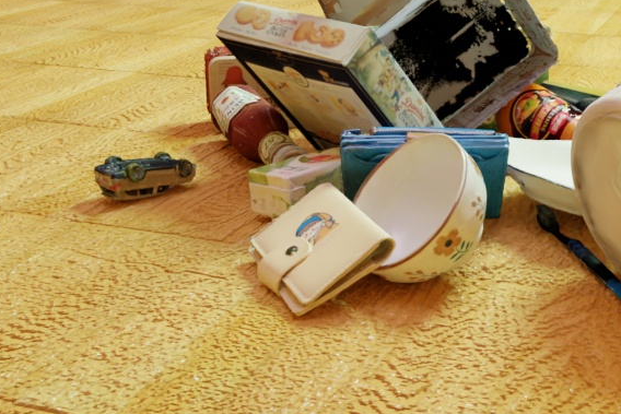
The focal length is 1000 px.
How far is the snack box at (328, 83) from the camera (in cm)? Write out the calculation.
Edges: (218, 26), (440, 124)
Physical size ≈ 22.0 cm
Size in pixels = sqrt((440 - 218)^2 + (124 - 26)^2) = 243 px
Depth = focal length * physical size / size in pixels = 1000 * 22.0 / 243 = 90.5 cm
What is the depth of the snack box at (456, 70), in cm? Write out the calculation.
Edges: (428, 104), (541, 24)
Physical size ≈ 15.0 cm
Size in pixels = sqrt((541 - 428)^2 + (104 - 24)^2) = 138 px
Depth = focal length * physical size / size in pixels = 1000 * 15.0 / 138 = 108.7 cm
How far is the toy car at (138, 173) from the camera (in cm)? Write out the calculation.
Edges: (95, 180), (196, 172)
Physical size ≈ 9.0 cm
Size in pixels = sqrt((196 - 95)^2 + (180 - 172)^2) = 101 px
Depth = focal length * physical size / size in pixels = 1000 * 9.0 / 101 = 89.1 cm
